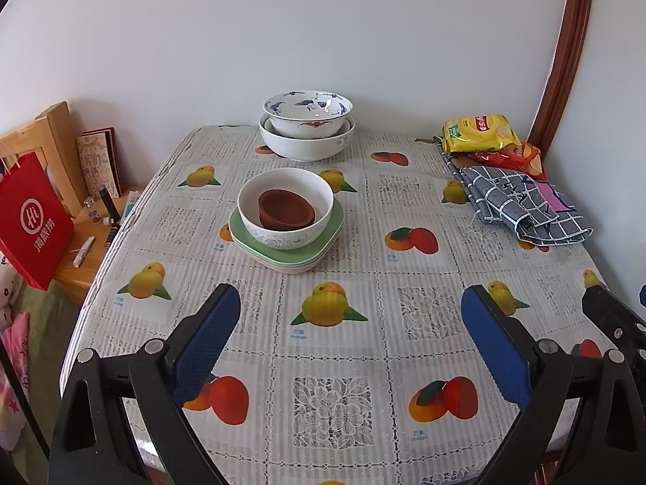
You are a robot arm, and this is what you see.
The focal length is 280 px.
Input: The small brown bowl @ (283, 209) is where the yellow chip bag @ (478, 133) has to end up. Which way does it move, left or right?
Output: Left
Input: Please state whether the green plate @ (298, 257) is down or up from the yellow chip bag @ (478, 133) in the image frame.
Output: Down
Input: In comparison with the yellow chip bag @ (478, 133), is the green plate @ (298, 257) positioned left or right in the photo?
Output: Left
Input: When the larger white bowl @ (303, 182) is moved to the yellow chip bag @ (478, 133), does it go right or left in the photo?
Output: Right
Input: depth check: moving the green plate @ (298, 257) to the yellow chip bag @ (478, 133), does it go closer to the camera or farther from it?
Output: Farther
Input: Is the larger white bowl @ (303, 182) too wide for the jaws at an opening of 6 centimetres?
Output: Yes
